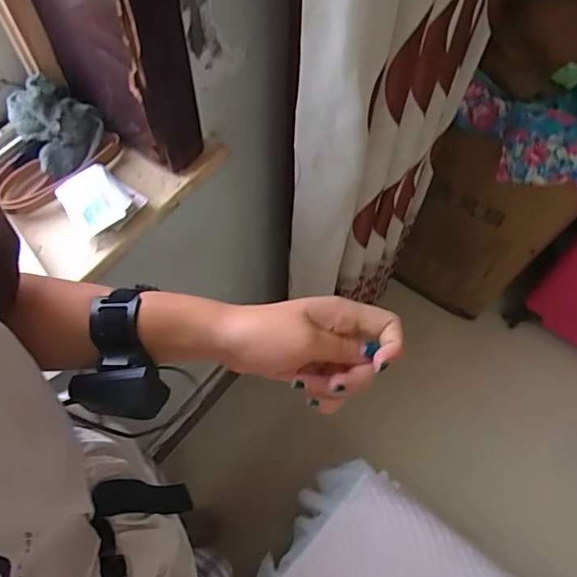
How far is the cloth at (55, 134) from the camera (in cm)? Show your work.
Edge pixels: (26, 80), (86, 162)
Real size ≈ 12.8 cm
Size in the image = √((86 − 26)² + (162 − 80)²) = 102 px
Focal length ≈ 510 px
Distance = focal length × real size ÷ size in the image = 510 × 12.8 ÷ 102 = 64.0 cm
